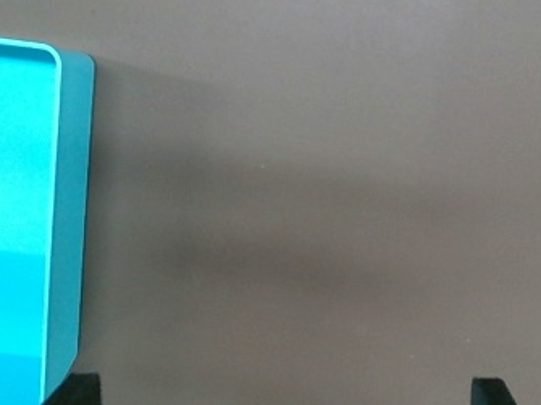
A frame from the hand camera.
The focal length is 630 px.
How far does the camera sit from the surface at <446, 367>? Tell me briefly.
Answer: Approximately 62.8 centimetres.
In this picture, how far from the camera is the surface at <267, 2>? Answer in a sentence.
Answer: Its depth is about 55.6 centimetres.
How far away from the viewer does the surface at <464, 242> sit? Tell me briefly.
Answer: 59.6 centimetres or so.
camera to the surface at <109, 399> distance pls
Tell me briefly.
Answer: Depth: 66.0 centimetres.
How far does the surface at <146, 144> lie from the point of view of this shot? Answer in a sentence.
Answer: It's 59.5 centimetres away.
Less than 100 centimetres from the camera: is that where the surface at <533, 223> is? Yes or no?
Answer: yes
